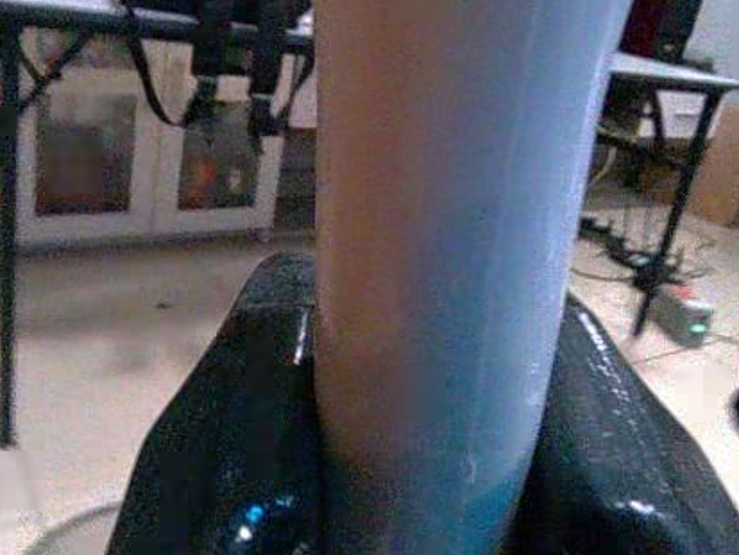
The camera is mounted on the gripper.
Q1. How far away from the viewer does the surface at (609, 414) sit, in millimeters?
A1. It's 63 mm away.

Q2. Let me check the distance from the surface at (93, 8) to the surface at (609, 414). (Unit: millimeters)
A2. About 962 mm.

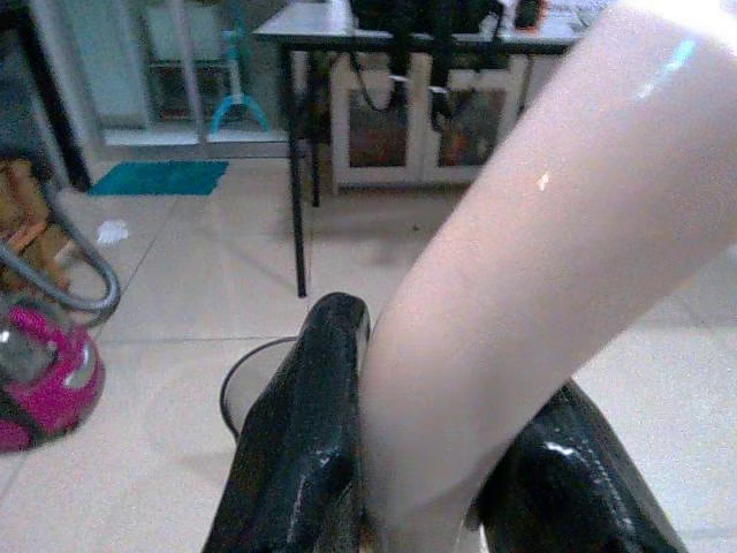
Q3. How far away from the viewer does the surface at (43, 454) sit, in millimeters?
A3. It's 895 mm away.

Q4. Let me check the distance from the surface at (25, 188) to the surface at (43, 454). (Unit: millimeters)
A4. About 586 mm.

